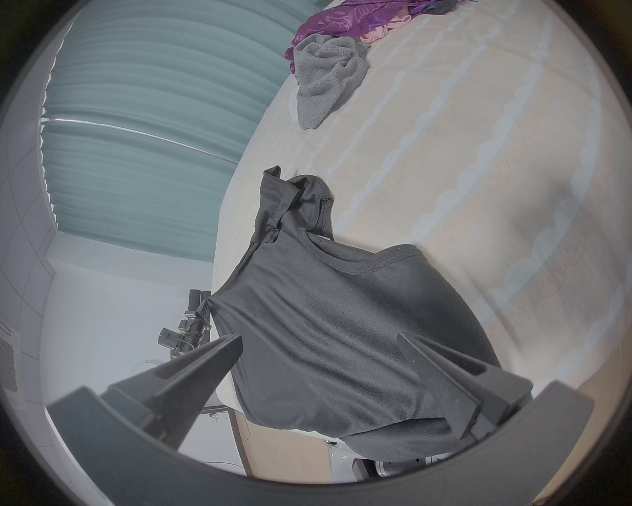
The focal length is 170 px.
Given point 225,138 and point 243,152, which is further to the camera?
point 243,152

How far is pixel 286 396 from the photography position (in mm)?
211

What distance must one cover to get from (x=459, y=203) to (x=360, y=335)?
139 millimetres

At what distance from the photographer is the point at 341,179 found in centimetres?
21.3

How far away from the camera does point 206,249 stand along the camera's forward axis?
84.23 inches

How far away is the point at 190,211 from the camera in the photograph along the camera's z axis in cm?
160.3

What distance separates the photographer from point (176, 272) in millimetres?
1973

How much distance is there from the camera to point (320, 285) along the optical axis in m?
0.20

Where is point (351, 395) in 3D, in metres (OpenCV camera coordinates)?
(0.034, 0.135, 0.131)

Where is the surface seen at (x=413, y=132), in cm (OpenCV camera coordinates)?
(10.2, -12.6, 13.8)

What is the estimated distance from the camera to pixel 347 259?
6.25 inches

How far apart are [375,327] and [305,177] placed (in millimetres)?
228

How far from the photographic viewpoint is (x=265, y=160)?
52.3 cm

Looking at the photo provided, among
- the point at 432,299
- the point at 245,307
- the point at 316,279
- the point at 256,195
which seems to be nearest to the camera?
the point at 432,299

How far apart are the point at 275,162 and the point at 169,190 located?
167.2 centimetres

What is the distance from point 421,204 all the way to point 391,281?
0.07 meters

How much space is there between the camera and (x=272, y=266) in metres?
0.30

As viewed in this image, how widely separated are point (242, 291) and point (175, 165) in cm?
161.4

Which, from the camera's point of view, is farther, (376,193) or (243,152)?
(243,152)

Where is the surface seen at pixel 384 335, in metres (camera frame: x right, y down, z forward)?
(0.057, 0.068, 0.126)

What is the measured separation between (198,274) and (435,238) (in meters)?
2.77

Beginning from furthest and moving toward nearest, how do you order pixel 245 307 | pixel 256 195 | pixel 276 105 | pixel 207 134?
pixel 207 134, pixel 276 105, pixel 256 195, pixel 245 307

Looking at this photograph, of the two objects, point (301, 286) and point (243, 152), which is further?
point (243, 152)
